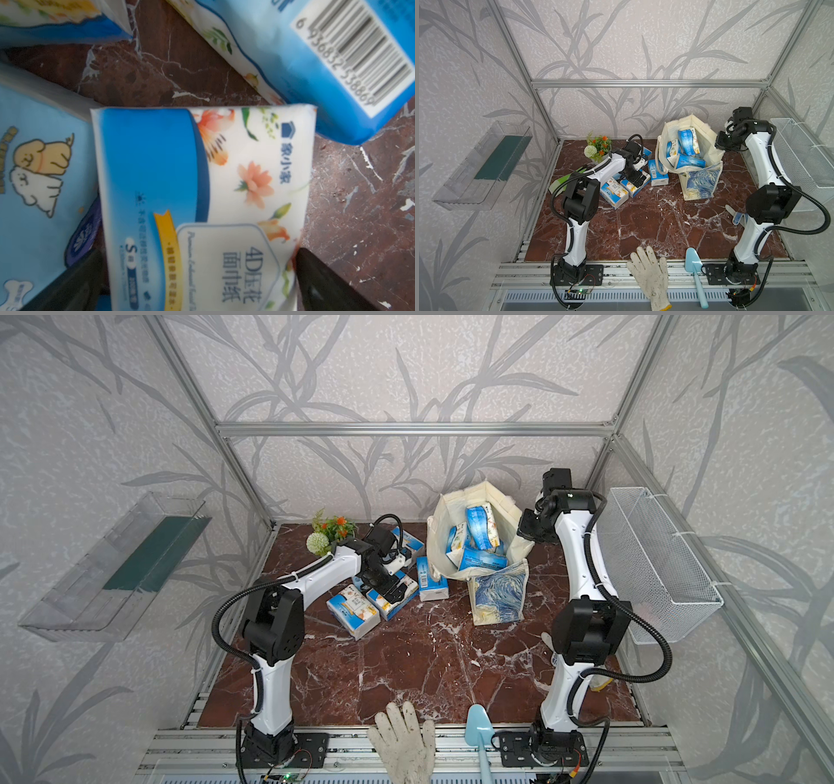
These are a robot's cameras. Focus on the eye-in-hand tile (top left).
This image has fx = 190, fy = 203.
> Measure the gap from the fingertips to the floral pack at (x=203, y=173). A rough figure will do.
Estimated at 0.05 m.
